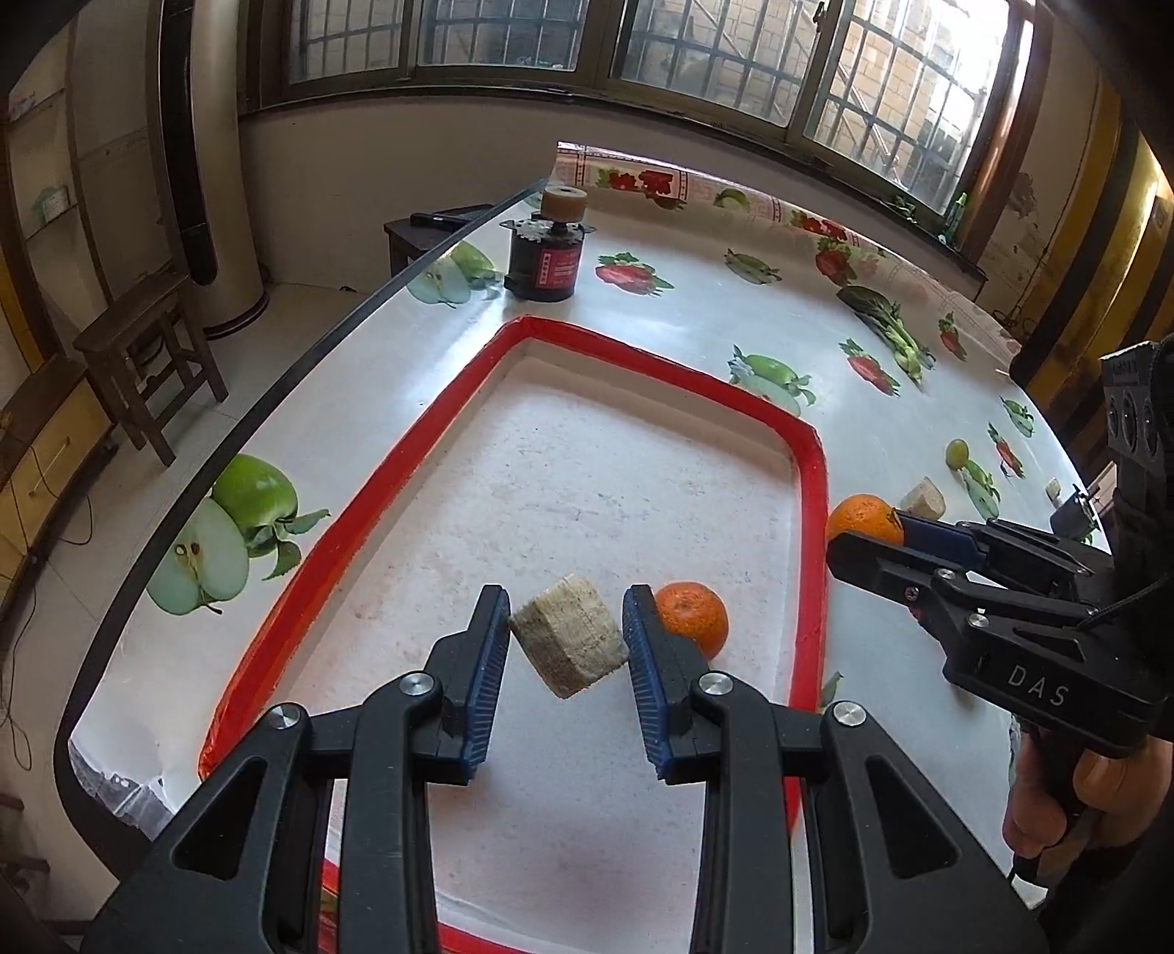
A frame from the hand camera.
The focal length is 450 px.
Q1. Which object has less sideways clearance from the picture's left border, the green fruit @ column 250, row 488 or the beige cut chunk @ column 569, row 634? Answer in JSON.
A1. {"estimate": "the green fruit"}

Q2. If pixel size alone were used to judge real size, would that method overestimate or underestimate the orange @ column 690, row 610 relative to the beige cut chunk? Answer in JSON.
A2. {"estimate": "underestimate"}

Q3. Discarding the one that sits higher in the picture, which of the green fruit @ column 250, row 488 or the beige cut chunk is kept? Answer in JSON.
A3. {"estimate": "the beige cut chunk"}

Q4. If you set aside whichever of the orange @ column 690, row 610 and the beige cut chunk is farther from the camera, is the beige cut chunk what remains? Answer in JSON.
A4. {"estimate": "yes"}

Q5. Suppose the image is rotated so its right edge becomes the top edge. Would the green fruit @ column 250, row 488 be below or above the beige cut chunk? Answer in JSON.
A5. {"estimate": "below"}

